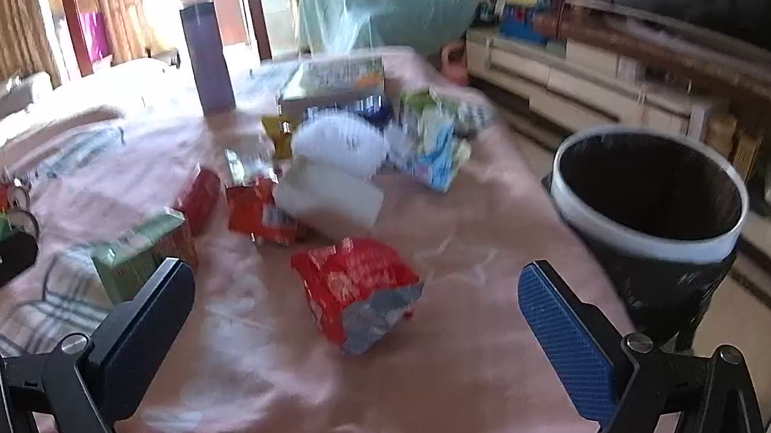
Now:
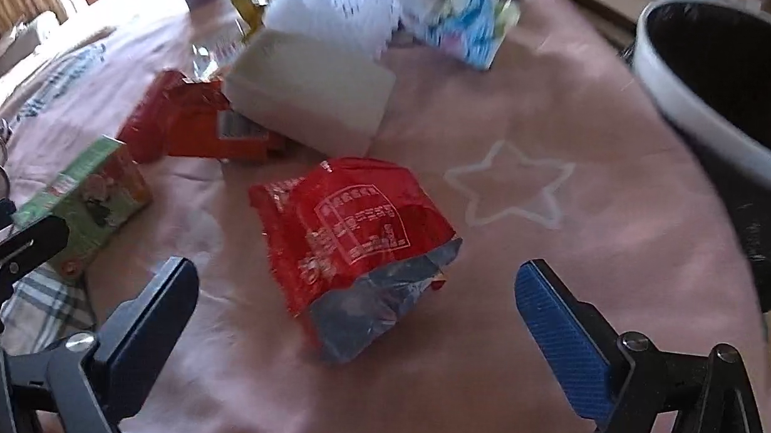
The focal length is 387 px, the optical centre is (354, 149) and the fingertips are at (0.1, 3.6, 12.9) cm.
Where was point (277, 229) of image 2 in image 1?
[317, 276]
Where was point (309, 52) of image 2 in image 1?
[329, 172]
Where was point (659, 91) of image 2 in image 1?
[562, 203]
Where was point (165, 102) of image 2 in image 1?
[206, 194]
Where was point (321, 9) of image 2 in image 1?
[336, 144]
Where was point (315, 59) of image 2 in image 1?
[333, 178]
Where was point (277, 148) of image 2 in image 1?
[301, 235]
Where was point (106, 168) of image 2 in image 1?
[173, 235]
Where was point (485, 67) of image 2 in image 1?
[443, 191]
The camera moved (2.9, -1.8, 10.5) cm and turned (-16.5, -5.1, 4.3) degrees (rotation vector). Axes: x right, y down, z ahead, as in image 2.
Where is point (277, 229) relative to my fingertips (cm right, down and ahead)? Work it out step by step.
Match in image 1: (317, 276)
Lens distortion: small
Corrected for the turn = (317, 276) rotated by (16.5, 5.1, -4.3) degrees = (358, 161)
Shift in x = 358 - 277 = 81 px
Pixels from centre = 358 - 354 = 4 px
Depth = (focal length · move right - pixels from centre · move ahead) / shift = (387 · 2.9 - 4 · 10.5) / 81 = (1122.3 - 42) / 81 = 1080.3 / 81 = 13.3 cm
Right of the camera ≈ -2.8 cm
Down from the camera ≈ 2.8 cm
From the fingertips = (right, down, depth) - fingertips = (-2.8, 2.8, 13.3) - (0.1, 3.6, 12.9) = (-2.9, -0.8, 0.4) cm
Would the fingertips close on that exact spot? maybe
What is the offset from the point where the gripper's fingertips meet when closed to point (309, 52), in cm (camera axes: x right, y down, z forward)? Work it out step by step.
Match in image 1: (329, 172)
Lens distortion: small
Corrected for the turn = (329, 172) rotated by (16.5, 5.1, -4.3) degrees = (361, 60)
Shift in x = 361 - 309 = 52 px
Pixels from centre = 361 - 354 = 7 px
Depth = (focal length · move right - pixels from centre · move ahead) / shift = (387 · 2.9 - 7 · 10.5) / 52 = (1122.3 - 73.5) / 52 = 1048.8 / 52 = 20.2 cm
Right of the camera = (x - centre x) · depth / focal length = (309 - 354) · 20.2 / 387 = -2.3 cm
Down from the camera = (y - centre y) · depth / focal length = (52 - 149) · 20.2 / 387 = -5.1 cm
From the fingertips = (right, down, depth) - fingertips = (-2.3, -5.1, 20.2) - (0.1, 3.6, 12.9) = (-2.4, -8.7, 7.3) cm
Would the fingertips close on that exact spot? no
